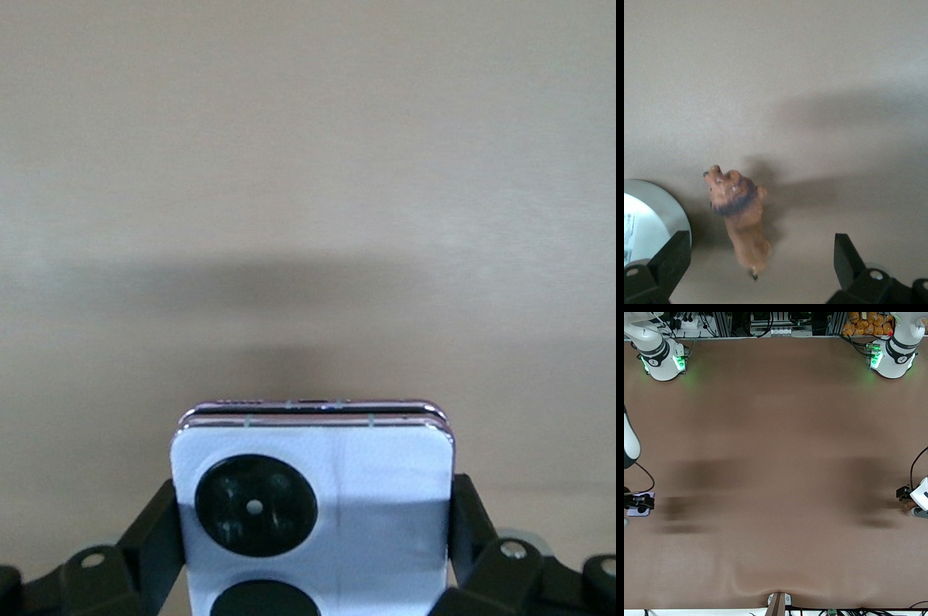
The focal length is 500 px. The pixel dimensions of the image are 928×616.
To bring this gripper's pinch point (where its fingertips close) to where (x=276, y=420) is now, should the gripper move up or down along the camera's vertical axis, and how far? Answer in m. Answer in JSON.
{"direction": "up", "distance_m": 0.031}

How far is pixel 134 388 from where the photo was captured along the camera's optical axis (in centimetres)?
31.3

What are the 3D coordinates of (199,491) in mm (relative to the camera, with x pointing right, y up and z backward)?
(-28, -47, -130)

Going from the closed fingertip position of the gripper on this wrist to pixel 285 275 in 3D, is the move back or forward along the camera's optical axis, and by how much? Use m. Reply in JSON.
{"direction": "forward", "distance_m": 0.128}

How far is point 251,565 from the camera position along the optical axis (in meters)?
0.136

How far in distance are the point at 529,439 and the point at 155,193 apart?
0.858 feet

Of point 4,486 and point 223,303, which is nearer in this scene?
point 223,303

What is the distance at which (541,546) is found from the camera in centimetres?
27.8

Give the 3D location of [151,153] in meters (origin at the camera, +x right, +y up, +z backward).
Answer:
(-0.090, 0.090, -0.298)

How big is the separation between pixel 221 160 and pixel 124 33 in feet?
0.303

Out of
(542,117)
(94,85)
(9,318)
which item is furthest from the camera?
(9,318)

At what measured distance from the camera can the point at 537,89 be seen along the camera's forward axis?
260mm

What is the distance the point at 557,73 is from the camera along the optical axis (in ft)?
0.847

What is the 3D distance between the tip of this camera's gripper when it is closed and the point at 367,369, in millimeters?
131

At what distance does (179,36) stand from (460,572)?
300mm

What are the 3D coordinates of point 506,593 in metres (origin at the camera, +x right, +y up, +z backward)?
(0.038, -0.054, -0.090)

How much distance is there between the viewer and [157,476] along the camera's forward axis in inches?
12.43

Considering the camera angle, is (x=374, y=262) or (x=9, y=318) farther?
(x=9, y=318)

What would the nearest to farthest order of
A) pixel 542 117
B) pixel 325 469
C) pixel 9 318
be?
pixel 325 469, pixel 542 117, pixel 9 318

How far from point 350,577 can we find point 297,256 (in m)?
0.188

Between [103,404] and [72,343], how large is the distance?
1.66 inches

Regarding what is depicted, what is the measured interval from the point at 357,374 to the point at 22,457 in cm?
22.0

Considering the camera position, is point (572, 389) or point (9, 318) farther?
point (9, 318)

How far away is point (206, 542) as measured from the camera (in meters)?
0.136

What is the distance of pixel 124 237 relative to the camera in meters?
0.305

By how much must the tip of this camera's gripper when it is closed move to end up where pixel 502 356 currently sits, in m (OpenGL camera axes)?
(0.108, 0.033, -0.112)

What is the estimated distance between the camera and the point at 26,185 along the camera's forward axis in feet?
1.024
